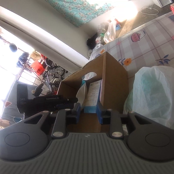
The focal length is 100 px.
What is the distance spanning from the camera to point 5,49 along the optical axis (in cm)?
184.5

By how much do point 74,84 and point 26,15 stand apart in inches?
57.74

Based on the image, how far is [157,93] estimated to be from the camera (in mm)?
137

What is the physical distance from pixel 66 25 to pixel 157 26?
5.272 ft

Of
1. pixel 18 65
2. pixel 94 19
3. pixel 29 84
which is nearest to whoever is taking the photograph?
pixel 94 19

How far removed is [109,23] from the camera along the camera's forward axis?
1.41 metres

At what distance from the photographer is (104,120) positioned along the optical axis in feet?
0.32

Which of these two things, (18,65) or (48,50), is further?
(18,65)

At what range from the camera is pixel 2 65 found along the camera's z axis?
6.137ft

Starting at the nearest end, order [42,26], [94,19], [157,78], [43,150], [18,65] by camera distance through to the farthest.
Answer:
[43,150] → [157,78] → [42,26] → [94,19] → [18,65]

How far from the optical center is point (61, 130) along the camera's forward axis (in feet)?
0.20

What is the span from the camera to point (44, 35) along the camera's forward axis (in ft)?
4.26

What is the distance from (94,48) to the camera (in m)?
1.65

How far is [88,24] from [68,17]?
40.2 centimetres

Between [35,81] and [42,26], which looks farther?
[35,81]

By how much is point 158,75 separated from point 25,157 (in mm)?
203

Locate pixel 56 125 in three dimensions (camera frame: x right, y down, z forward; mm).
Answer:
(-22, 29, 68)

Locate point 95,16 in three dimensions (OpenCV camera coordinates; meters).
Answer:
(0.135, -1.191, 1.400)

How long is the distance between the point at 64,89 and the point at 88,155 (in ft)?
1.51

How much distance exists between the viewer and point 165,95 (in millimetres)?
125

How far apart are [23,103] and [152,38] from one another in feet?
1.68

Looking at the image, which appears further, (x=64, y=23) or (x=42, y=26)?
(x=64, y=23)

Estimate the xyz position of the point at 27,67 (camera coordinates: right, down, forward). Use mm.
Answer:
(-1520, -478, 2194)
